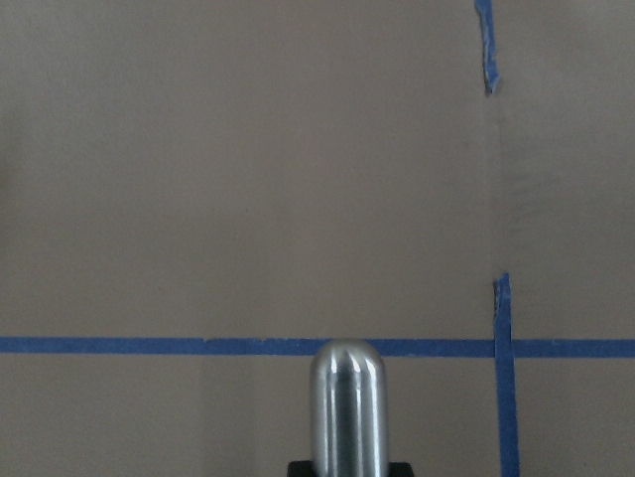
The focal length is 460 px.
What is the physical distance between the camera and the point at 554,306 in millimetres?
256

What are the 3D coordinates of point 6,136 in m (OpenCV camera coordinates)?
(-0.208, -0.070, 0.306)

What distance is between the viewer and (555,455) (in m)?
0.246

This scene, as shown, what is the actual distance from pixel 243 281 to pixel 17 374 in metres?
0.154

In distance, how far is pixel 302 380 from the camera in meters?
0.266

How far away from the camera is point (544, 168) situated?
266 millimetres

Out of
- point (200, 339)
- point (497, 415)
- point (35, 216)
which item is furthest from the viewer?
point (35, 216)

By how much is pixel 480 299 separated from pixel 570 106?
0.408ft

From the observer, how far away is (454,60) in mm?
279

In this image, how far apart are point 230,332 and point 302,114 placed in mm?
139

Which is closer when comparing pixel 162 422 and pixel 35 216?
pixel 162 422

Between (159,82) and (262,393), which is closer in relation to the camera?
(262,393)

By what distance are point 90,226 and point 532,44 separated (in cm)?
29.3

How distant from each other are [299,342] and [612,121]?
0.221m

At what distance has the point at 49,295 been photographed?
28.9 cm

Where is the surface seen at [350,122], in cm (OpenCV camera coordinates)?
(2.0, -7.2, 28.1)

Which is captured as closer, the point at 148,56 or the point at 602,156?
the point at 602,156

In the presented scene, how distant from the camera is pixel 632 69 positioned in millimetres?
267

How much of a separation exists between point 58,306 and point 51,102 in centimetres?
13.5

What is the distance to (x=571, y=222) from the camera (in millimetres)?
261

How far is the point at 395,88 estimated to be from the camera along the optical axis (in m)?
0.281

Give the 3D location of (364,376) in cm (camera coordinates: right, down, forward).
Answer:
(1.5, 4.3, 14.7)

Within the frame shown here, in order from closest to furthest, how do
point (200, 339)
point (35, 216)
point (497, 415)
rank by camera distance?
point (497, 415) → point (200, 339) → point (35, 216)
